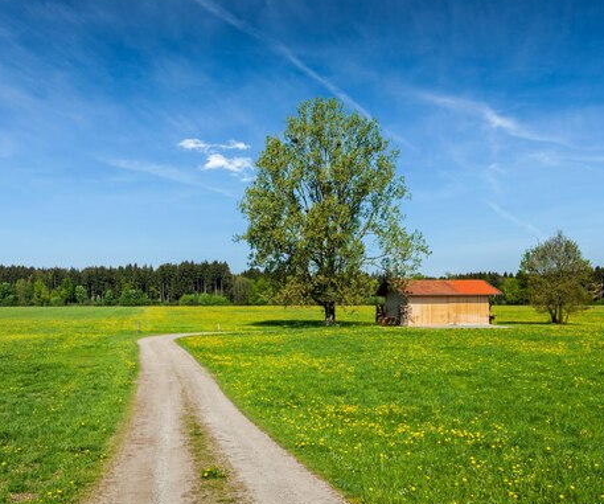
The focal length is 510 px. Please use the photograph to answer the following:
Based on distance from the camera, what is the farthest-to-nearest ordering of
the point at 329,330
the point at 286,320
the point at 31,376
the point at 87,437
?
1. the point at 286,320
2. the point at 329,330
3. the point at 31,376
4. the point at 87,437

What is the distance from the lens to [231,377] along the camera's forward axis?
24.0 metres

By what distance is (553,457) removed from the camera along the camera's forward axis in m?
11.3

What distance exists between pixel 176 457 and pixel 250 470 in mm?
2101

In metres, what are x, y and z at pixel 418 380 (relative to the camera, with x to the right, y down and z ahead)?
(5.03, 5.53, 21.86)

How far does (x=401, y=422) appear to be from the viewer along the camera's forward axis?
15.1 meters

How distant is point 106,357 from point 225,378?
517 inches

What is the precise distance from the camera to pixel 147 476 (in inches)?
420

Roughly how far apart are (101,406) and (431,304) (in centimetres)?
5114

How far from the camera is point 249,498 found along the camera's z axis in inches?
368

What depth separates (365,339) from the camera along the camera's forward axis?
1605 inches

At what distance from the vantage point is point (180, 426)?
1509cm

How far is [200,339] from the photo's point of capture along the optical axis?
44.2 m

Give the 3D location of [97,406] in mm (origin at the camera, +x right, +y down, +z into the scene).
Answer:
(-7079, 5360, 17961)

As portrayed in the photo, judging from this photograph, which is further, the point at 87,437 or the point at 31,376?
the point at 31,376

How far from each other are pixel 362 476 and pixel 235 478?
2568 mm

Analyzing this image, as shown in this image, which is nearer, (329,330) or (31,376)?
(31,376)

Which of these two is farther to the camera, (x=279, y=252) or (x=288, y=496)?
(x=279, y=252)

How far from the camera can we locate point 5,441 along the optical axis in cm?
1382

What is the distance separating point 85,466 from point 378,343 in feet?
93.1

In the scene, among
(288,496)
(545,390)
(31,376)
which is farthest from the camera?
(31,376)

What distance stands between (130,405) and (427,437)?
1066 centimetres

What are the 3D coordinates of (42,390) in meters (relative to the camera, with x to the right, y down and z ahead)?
(-10.74, 5.77, 21.59)
